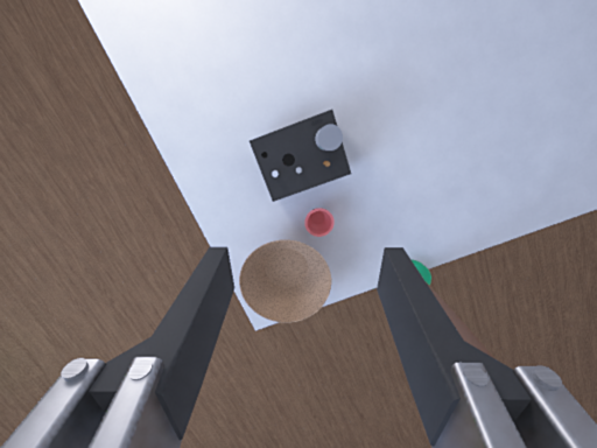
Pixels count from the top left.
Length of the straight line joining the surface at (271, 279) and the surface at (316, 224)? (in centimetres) 16.6 cm
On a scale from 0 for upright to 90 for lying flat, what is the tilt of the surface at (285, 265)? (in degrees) 90°
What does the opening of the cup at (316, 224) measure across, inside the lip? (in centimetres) 4.9 cm
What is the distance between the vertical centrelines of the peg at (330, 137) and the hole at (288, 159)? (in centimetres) 7.4 cm
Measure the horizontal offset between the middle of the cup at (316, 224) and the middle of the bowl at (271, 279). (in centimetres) 13.7 cm
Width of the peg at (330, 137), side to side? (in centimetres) 3.8 cm
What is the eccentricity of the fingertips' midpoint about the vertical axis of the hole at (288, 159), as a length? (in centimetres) 3.3 cm
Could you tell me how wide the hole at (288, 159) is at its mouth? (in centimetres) 2.2 cm
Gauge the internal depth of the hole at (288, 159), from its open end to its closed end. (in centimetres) 1.6 cm
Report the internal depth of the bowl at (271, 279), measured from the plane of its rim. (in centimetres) 6.8 cm
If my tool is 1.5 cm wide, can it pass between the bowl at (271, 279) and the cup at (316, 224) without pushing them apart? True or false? true
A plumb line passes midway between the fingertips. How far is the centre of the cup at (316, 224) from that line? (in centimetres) 10.5 cm
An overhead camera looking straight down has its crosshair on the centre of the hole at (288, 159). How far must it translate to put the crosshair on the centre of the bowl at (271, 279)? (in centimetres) 24.3 cm
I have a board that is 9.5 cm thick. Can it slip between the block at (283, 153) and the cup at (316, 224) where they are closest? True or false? false
